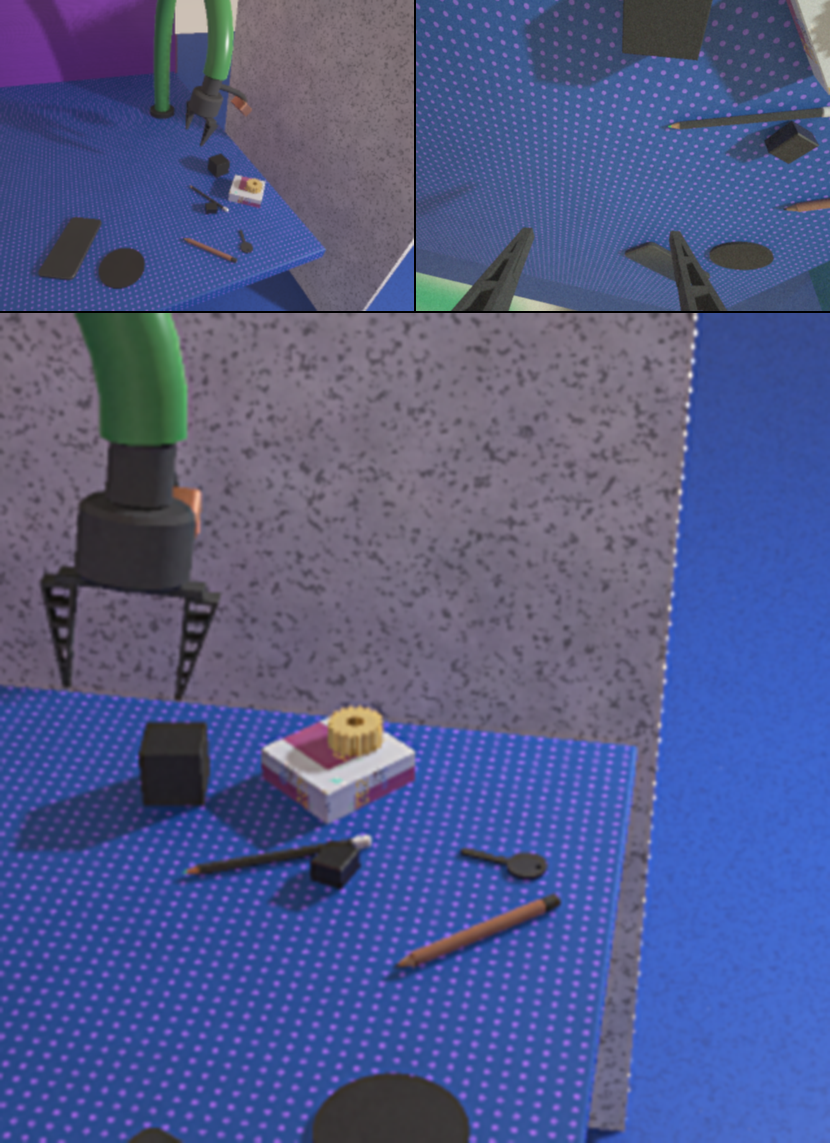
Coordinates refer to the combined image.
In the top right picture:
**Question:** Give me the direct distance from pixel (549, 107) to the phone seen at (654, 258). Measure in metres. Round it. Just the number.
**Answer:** 0.30

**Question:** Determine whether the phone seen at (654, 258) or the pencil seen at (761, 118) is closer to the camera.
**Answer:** pencil

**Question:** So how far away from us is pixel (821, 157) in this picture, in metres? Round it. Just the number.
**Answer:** 0.22

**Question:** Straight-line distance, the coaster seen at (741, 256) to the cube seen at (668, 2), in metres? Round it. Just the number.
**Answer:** 0.36

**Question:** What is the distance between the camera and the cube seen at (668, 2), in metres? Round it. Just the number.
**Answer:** 0.12

